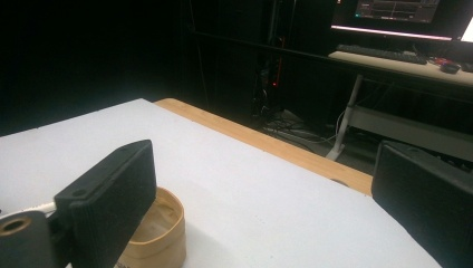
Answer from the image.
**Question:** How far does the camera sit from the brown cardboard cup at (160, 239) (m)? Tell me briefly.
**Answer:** 0.212 metres or so.

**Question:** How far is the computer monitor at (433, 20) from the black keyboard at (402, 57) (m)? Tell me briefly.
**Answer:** Looks like 0.261 metres.

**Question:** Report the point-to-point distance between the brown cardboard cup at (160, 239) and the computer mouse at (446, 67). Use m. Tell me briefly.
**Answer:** Straight line: 1.344 metres.

